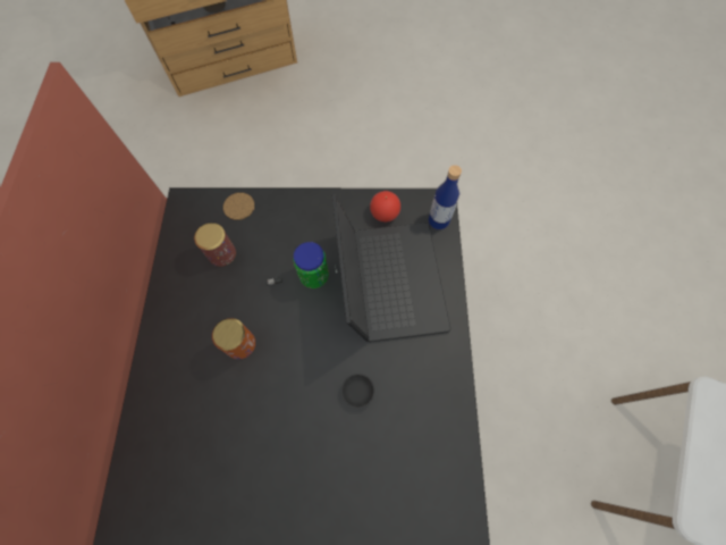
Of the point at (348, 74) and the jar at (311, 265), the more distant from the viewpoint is the point at (348, 74).
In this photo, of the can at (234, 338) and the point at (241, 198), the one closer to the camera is the can at (234, 338).
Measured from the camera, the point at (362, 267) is 112.7 centimeters away.
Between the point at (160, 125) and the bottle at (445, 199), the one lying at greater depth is the point at (160, 125).
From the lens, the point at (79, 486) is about 91.7 centimeters away.
